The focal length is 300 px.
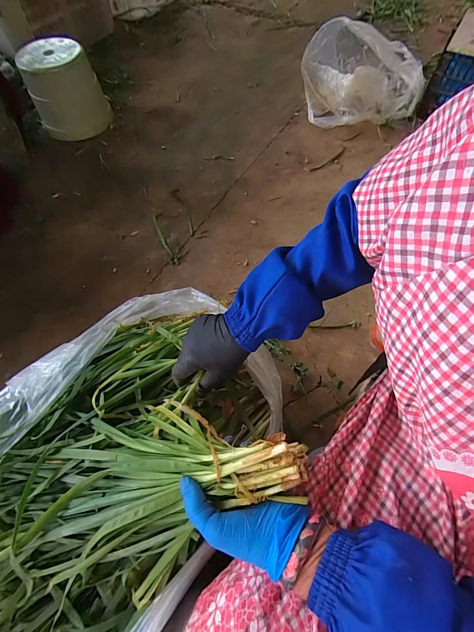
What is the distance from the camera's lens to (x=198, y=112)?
1.276 meters

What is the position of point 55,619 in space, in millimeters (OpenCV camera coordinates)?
(-202, 337, 337)

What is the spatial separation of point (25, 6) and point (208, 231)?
50.30 inches

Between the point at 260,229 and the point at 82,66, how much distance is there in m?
0.870

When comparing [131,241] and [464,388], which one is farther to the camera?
[131,241]

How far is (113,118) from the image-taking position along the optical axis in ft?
4.046

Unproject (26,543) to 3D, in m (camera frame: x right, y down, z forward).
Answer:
(-0.222, 0.240, 0.319)

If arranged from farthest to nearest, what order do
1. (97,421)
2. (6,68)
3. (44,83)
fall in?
1. (6,68)
2. (44,83)
3. (97,421)

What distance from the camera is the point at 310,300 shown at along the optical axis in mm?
340

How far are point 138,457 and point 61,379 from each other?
7.45 inches

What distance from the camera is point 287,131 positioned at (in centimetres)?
123.5

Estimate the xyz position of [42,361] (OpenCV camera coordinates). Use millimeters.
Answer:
(-294, 69, 459)

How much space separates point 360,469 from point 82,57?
146.8 cm

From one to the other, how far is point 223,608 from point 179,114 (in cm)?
149.7

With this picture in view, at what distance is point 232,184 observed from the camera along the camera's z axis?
111.3 centimetres

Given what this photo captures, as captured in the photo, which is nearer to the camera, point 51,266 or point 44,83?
point 51,266

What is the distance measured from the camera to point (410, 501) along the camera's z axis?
302mm

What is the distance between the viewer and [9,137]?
3.259 ft

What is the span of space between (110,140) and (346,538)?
141.4 cm

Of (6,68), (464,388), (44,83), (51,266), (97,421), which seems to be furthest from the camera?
(6,68)

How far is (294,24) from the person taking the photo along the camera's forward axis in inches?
68.72

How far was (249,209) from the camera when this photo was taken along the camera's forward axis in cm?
105.3

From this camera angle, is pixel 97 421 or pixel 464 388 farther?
pixel 97 421
